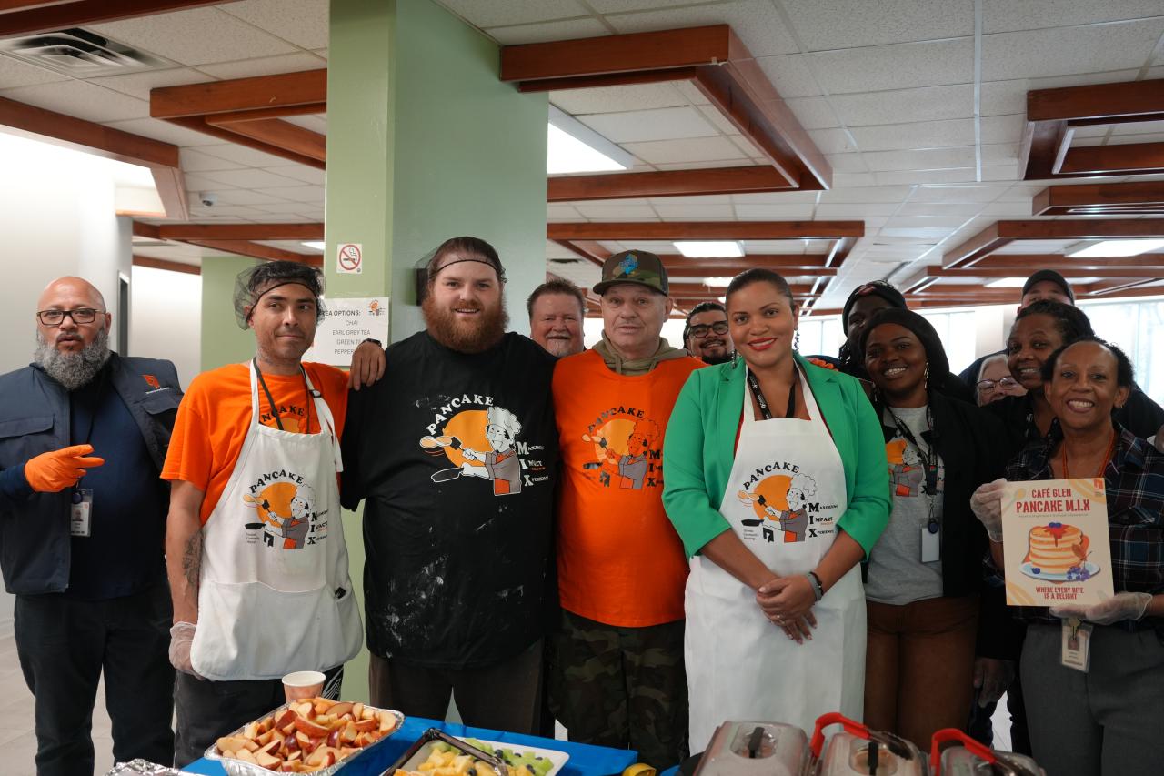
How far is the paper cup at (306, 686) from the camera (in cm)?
164.1
